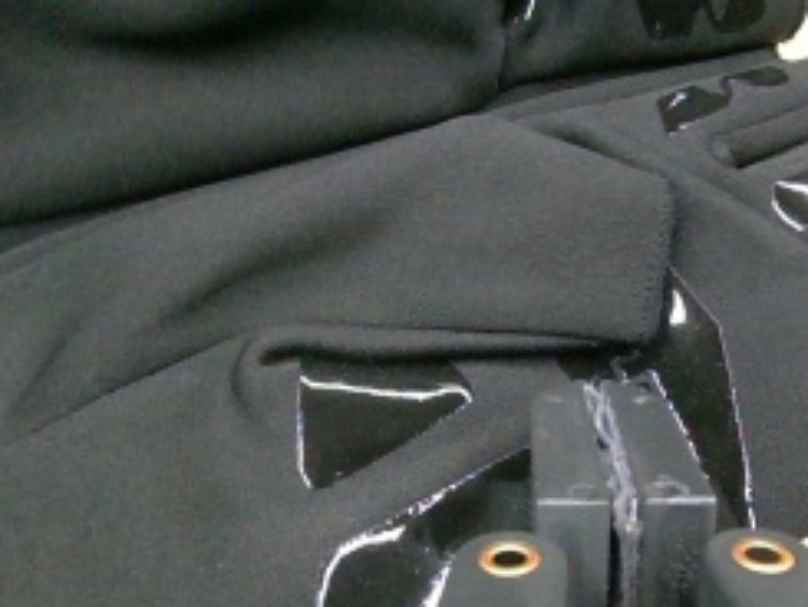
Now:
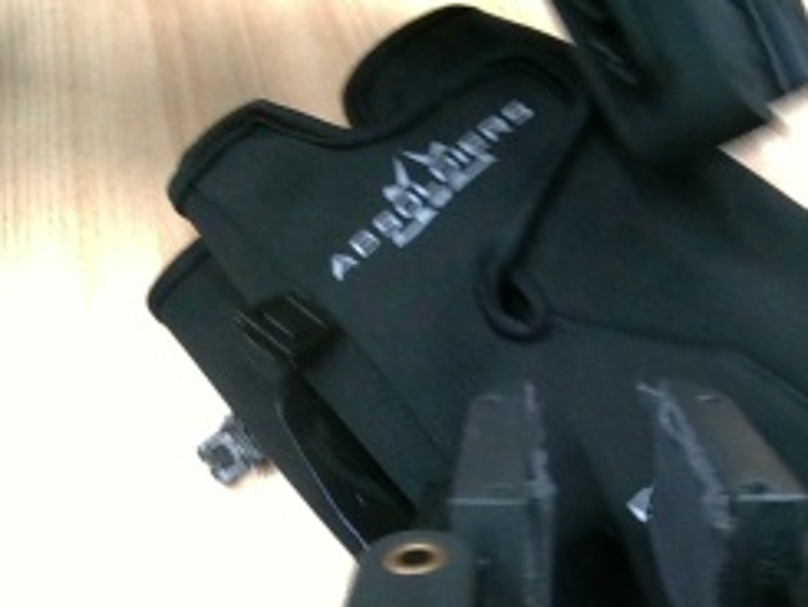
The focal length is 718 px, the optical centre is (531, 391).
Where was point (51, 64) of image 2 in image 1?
out of view
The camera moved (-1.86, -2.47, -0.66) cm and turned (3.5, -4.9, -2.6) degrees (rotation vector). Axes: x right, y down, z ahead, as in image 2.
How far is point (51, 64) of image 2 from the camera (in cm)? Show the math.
Same point in image 1: out of view, so can't triangulate
Depth by eye ~ 20.5 cm
